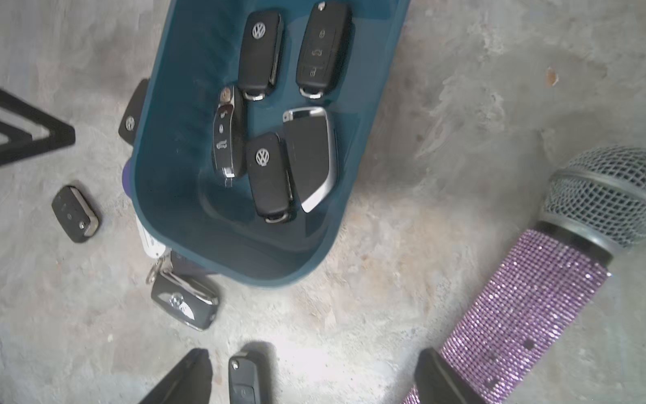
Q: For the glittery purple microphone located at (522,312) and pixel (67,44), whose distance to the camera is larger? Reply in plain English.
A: It would be pixel (67,44).
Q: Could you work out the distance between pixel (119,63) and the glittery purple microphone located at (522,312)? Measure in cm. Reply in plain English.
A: My estimate is 43.1 centimetres.
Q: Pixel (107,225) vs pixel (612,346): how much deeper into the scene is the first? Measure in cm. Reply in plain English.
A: That's about 12.3 centimetres.
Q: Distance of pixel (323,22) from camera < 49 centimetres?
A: yes
